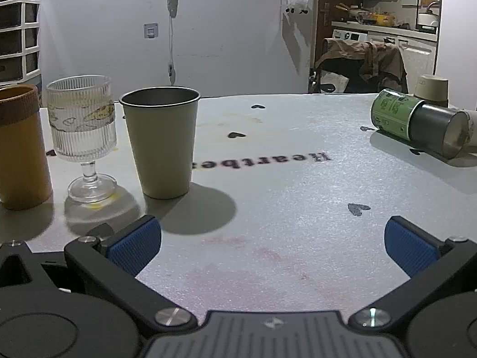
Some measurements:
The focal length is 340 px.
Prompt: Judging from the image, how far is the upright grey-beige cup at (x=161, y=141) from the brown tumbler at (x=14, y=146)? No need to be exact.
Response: 15 cm

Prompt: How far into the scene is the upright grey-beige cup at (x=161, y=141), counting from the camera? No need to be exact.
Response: 31 cm

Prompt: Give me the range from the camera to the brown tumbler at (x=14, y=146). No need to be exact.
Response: 26 cm

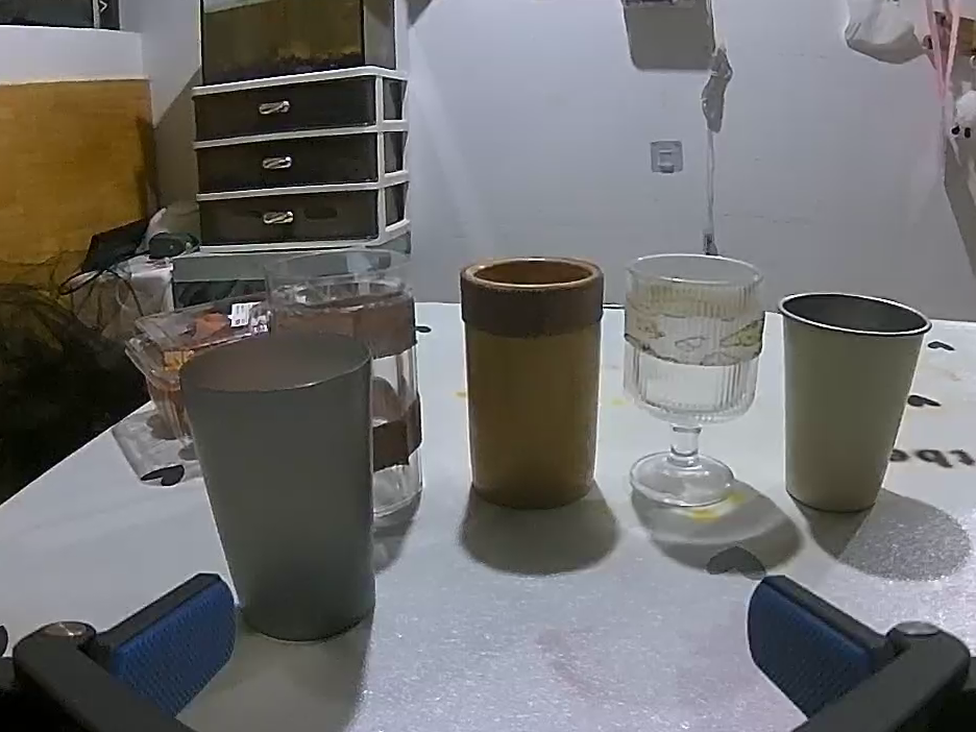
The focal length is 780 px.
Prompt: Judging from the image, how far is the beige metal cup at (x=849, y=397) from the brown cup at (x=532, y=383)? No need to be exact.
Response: 16 cm

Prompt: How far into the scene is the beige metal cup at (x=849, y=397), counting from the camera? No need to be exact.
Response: 35 cm

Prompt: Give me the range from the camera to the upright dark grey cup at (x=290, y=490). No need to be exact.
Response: 28 cm

